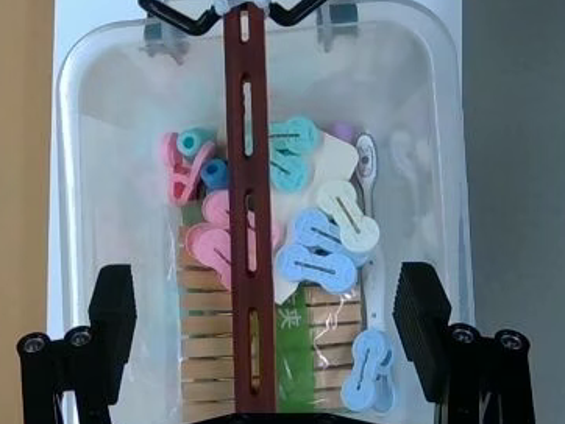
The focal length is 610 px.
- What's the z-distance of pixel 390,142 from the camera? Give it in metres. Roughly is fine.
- Approximately 0.43 m.
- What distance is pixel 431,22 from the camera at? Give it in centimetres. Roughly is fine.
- Approximately 31 cm.
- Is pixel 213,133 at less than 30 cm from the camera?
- No.
